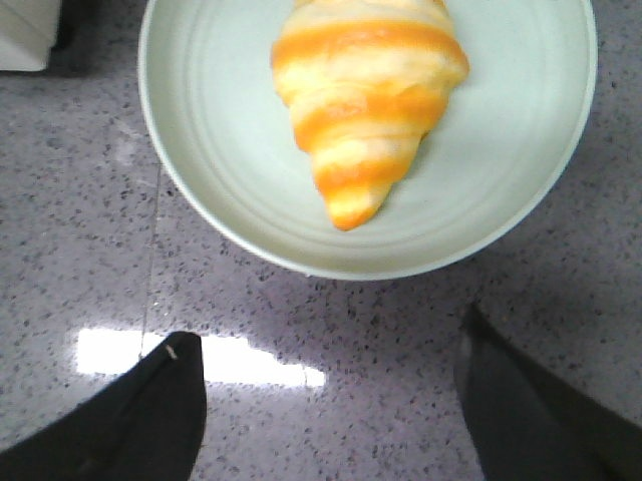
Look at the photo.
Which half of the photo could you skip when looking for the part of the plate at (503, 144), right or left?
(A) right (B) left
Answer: B
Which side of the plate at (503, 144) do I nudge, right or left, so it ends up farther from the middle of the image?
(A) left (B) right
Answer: A
